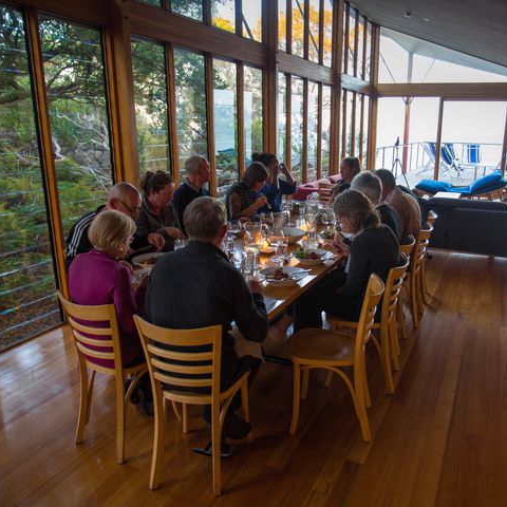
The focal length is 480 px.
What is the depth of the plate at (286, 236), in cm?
360.4
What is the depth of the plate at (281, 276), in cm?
269.9
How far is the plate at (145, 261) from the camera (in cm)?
290.2
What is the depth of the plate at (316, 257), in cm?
306.8
